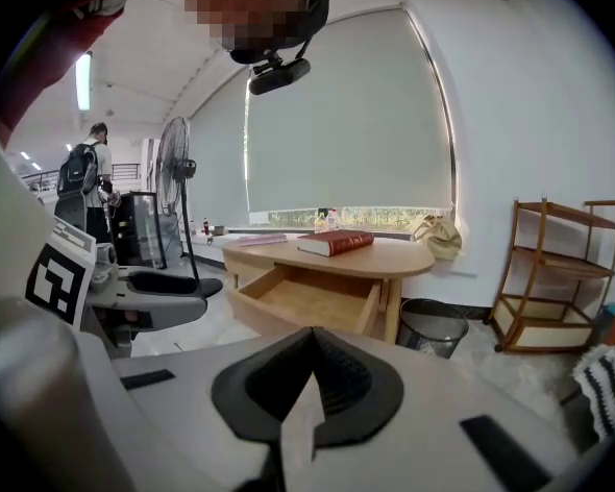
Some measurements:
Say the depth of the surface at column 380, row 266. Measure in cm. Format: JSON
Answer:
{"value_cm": 36.4}
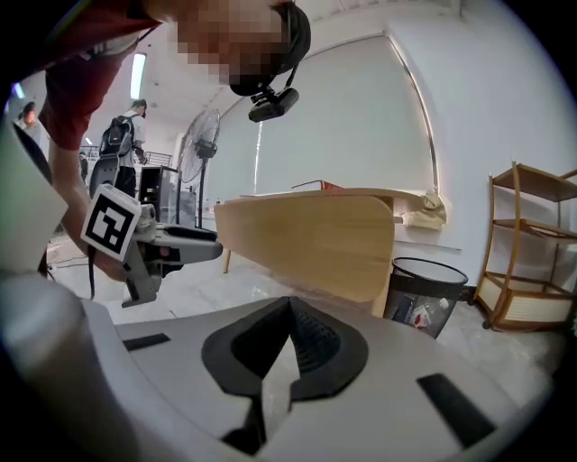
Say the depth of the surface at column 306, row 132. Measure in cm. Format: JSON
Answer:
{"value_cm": 117.5}
